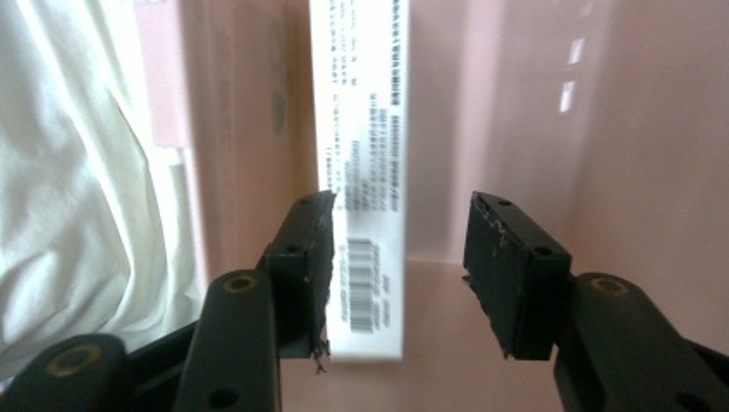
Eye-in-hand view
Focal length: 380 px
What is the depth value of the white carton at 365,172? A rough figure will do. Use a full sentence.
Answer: In this image, the depth of the white carton at 365,172 is roughly 12 centimeters.
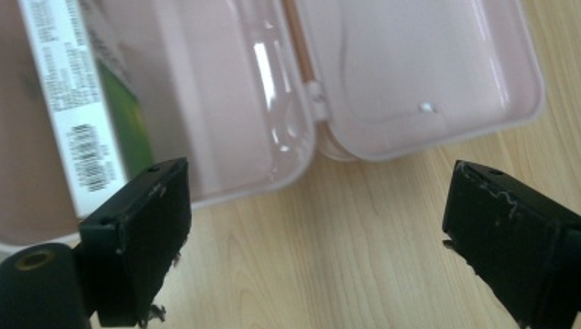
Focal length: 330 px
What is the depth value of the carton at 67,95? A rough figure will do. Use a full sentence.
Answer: In this image, the depth of the carton at 67,95 is roughly 17 centimeters.
